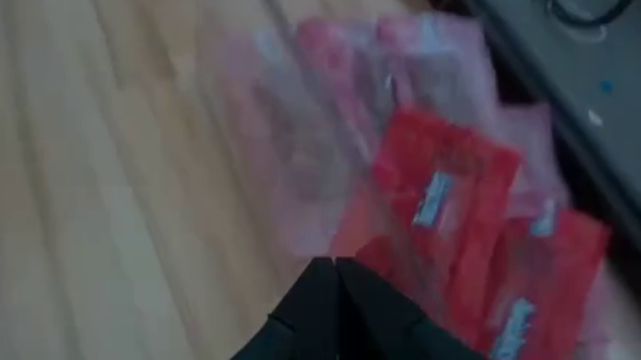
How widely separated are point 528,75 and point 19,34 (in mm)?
244

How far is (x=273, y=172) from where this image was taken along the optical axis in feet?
0.67

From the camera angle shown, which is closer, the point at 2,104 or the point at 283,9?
the point at 2,104

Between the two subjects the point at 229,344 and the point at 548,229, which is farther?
the point at 548,229

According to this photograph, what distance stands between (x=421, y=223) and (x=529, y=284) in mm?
45

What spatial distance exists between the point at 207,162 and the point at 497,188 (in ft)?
0.38

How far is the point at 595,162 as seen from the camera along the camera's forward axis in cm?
23.5

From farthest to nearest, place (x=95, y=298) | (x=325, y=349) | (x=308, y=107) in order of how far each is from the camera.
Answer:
(x=308, y=107) → (x=95, y=298) → (x=325, y=349)

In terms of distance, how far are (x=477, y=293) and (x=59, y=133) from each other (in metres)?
0.17

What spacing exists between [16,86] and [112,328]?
0.11 metres

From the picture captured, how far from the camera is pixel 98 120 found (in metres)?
0.19

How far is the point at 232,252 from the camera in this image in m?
0.18

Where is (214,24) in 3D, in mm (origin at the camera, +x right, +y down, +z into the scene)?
(-53, -77, 233)

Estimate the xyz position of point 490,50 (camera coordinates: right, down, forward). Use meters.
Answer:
(0.089, -0.069, 0.263)

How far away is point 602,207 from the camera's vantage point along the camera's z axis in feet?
0.75

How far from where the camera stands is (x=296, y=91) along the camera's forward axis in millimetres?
227

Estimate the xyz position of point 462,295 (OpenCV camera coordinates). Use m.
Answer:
(0.048, 0.039, 0.165)

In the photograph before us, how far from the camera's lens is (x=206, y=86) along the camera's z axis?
8.44 inches

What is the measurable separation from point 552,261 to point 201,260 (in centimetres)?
13.1

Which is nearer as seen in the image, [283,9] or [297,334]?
[297,334]

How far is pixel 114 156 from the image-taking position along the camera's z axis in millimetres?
186

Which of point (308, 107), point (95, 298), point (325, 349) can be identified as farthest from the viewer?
point (308, 107)

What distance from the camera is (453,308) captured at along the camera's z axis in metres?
0.16
